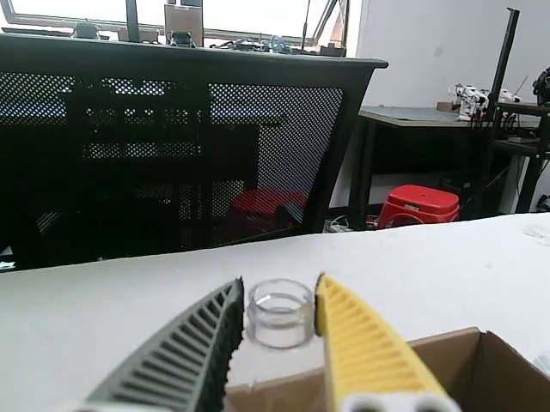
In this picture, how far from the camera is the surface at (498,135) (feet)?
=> 5.8 feet.
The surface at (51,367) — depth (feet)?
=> 0.8 feet.
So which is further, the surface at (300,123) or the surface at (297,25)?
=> The surface at (297,25).
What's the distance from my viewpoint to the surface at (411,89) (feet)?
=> 7.5 feet.
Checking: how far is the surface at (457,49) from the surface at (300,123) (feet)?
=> 7.0 feet.
